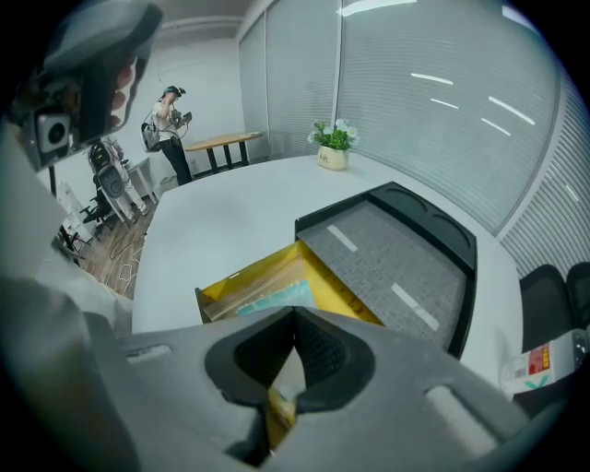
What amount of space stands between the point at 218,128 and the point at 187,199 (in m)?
2.849

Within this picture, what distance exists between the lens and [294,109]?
1048mm

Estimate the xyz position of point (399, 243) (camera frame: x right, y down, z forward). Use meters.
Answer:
(0.133, 0.008, 0.154)

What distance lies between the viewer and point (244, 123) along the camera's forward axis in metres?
2.203

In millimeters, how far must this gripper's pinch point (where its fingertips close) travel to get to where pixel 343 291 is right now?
97

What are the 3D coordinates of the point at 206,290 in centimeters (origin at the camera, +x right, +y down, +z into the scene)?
(-9.4, 5.7, 12.8)

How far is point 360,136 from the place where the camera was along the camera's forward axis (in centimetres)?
71.2

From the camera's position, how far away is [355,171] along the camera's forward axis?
50.8 centimetres

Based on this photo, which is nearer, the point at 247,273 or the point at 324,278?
the point at 247,273

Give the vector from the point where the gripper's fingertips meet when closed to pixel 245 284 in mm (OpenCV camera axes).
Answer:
(-54, 4, 53)

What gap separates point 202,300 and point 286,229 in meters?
0.179

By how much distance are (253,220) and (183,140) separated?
3124 millimetres

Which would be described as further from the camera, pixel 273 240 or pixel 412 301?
pixel 273 240

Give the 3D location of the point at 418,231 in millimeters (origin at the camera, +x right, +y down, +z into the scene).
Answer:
(179, -8, 163)

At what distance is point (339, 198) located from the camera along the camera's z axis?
0.347 m

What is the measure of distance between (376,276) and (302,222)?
0.098m

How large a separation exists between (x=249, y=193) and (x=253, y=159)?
8.836 feet

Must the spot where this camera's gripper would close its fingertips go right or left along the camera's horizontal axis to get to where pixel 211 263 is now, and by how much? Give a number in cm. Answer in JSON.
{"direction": "left", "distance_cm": 12.9}

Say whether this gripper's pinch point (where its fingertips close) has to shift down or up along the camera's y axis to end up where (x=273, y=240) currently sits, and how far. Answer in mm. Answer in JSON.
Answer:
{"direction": "up", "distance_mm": 48}

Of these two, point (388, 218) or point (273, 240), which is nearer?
point (388, 218)

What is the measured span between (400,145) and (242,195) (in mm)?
806

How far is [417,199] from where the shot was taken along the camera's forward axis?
21.1 cm

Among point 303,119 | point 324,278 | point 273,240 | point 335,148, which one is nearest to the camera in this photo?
point 324,278

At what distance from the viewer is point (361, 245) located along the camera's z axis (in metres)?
0.153

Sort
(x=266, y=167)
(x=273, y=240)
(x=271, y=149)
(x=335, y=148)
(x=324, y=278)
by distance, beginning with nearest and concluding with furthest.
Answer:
(x=324, y=278)
(x=273, y=240)
(x=335, y=148)
(x=266, y=167)
(x=271, y=149)

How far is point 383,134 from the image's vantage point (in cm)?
58.7

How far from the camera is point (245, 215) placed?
0.290 meters
